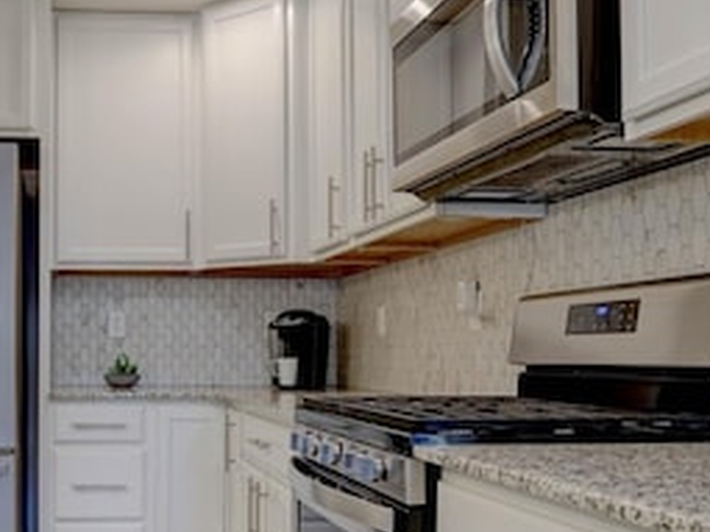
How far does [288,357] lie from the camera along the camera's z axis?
374 centimetres

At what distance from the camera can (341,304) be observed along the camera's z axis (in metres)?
4.02

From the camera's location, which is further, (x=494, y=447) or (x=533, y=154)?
(x=533, y=154)

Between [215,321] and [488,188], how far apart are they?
1907 millimetres

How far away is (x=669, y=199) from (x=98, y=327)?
2496 millimetres

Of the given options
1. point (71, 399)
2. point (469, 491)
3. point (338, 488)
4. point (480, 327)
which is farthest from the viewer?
point (71, 399)

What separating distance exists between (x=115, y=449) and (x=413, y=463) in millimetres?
2088

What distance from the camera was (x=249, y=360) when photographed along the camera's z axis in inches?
155

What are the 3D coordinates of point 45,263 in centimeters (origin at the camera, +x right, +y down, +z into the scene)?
(-120, -2, 341)

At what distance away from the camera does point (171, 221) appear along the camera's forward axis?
361 centimetres

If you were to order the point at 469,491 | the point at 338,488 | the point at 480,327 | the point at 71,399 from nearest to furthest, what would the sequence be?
the point at 469,491 < the point at 338,488 < the point at 480,327 < the point at 71,399

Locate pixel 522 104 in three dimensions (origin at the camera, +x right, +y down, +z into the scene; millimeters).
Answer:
(277, -280, 1738)

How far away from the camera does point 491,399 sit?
226cm

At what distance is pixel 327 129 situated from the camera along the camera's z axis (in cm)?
318

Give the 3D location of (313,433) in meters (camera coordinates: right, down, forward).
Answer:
(-0.10, 0.37, 2.02)

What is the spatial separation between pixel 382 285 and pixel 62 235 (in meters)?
1.26

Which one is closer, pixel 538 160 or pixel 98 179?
pixel 538 160

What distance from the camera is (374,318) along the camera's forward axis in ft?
11.9

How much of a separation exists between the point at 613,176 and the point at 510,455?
0.93 meters

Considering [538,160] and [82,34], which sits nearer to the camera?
[538,160]

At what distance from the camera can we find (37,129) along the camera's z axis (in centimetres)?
336

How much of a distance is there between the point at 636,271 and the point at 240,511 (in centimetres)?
162

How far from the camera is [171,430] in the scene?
3.37 meters
